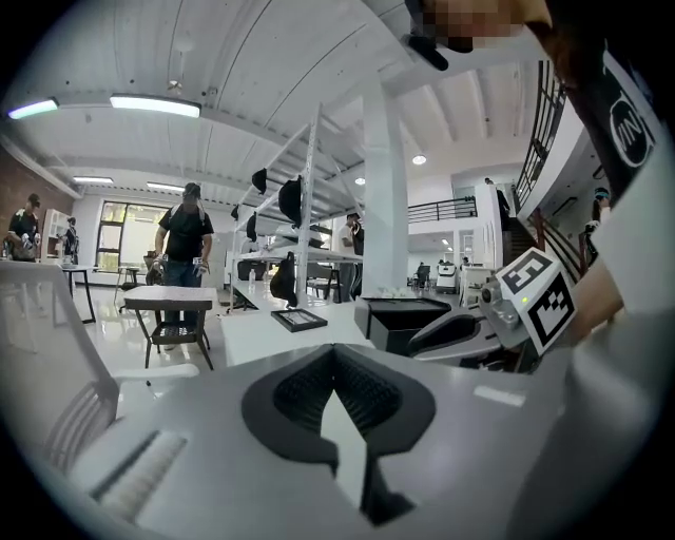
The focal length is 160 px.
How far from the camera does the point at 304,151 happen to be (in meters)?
1.120

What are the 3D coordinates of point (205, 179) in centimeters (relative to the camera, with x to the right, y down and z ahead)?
(-286.6, -196.7, 271.5)

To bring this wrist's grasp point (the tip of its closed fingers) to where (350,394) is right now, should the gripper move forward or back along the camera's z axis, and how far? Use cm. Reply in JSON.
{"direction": "back", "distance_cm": 2.9}

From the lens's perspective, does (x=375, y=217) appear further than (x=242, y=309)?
No

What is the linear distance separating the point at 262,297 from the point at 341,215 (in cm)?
108.5

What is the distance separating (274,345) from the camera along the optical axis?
0.981 ft

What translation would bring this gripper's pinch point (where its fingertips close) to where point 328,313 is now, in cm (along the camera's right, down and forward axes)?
(-2.6, 11.4, 45.0)

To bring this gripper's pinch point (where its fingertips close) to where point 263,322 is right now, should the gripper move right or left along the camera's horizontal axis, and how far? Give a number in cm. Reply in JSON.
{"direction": "left", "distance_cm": 20.9}

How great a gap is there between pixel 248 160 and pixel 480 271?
4.477 m

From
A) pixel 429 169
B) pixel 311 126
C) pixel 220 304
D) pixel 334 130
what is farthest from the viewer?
pixel 429 169

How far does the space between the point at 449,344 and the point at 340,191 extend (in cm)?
105.7

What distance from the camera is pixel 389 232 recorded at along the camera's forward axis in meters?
0.899

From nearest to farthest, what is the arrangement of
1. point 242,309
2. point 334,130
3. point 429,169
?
point 334,130, point 242,309, point 429,169

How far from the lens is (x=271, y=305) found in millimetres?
1200

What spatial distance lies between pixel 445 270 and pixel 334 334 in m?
6.004

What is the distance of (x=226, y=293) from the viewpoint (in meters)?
4.032

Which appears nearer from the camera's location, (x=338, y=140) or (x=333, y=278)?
(x=338, y=140)

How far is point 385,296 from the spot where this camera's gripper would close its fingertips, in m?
0.599

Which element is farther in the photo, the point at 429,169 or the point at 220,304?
the point at 429,169

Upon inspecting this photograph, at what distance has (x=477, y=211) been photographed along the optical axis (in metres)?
4.484

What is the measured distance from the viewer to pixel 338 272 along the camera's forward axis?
192.7 cm

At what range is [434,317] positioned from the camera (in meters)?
0.370

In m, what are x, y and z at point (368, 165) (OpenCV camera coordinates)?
(0.255, -0.744, 1.023)

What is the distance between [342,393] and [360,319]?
0.348 meters

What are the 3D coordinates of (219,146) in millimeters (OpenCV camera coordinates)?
(-1972, -2117, 2006)

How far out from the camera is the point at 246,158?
8.139ft

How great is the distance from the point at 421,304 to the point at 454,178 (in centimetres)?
744.1
